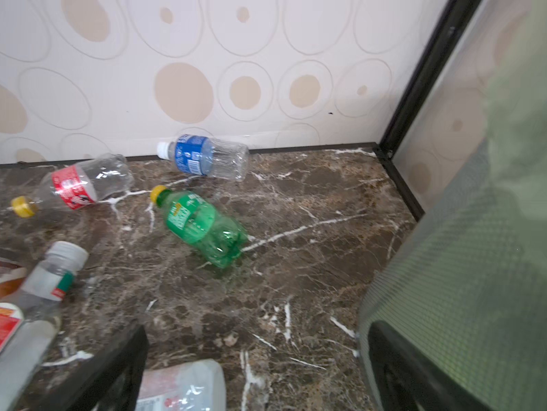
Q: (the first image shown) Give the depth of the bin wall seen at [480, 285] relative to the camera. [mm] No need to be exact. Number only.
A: 121
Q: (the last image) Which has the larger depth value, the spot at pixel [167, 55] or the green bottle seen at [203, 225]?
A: spot at pixel [167, 55]
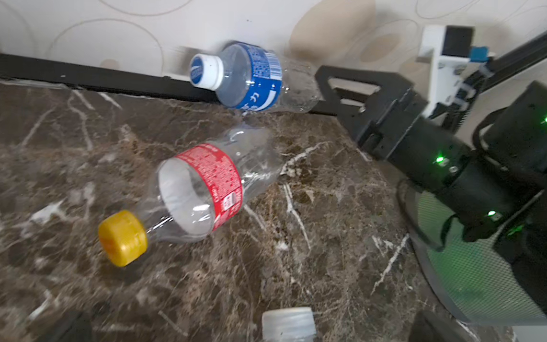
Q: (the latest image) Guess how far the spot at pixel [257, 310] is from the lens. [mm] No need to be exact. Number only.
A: 284
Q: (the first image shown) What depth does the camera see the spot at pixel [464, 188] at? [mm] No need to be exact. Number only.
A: 142
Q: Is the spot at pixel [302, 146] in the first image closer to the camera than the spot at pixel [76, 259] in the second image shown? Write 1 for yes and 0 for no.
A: 0
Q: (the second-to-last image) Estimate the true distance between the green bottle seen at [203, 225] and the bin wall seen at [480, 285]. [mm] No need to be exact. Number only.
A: 256
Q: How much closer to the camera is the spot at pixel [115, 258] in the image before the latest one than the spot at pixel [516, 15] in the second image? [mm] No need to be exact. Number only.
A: 174
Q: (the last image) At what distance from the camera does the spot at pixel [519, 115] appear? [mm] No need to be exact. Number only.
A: 282
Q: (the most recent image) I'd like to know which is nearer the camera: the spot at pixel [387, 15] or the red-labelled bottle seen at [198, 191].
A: red-labelled bottle seen at [198, 191]
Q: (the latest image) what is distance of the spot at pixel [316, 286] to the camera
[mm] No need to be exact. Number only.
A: 338
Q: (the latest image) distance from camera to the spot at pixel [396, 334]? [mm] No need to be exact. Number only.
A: 392
